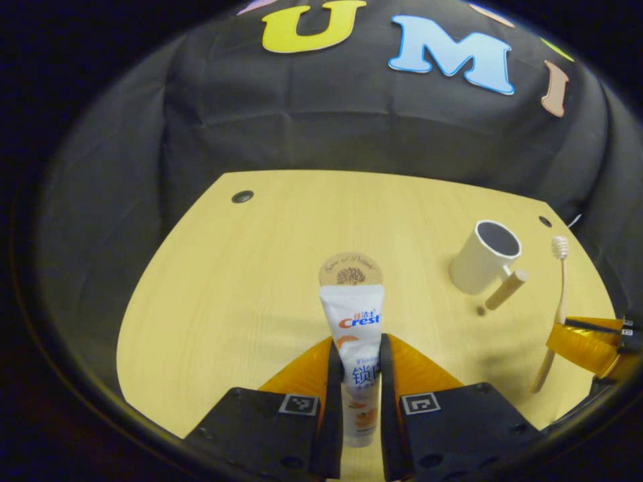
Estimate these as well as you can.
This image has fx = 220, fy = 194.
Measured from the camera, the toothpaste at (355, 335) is 10.7 cm away.
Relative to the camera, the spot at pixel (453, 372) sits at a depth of 16.9 cm.
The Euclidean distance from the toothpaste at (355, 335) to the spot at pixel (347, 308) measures 2.0 cm.
